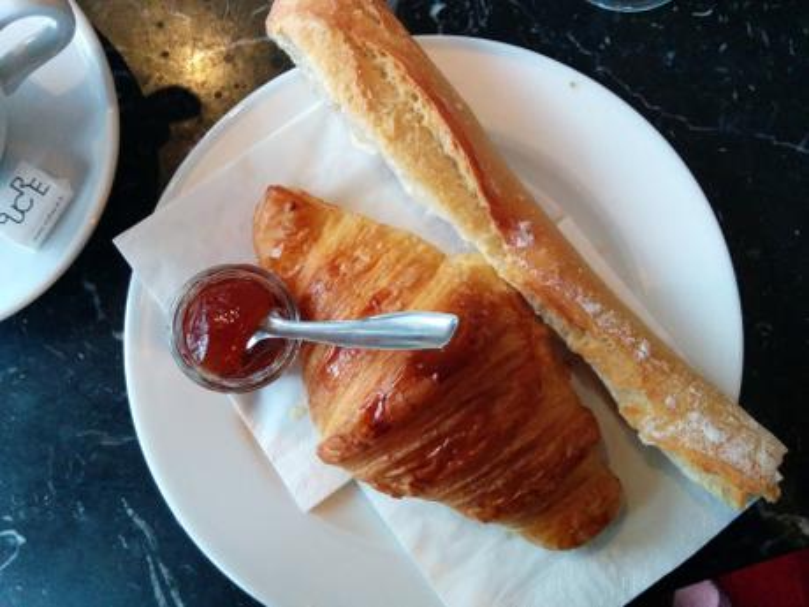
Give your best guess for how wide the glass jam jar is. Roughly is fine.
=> Approx. 2 inches.
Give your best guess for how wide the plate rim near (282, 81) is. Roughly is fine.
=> Approx. 9 inches.
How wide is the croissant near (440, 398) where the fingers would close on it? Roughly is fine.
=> Approx. 3 inches.
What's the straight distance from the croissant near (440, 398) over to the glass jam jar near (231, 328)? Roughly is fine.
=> Approx. 3 inches.
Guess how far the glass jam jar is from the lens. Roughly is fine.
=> Approx. 19 inches.
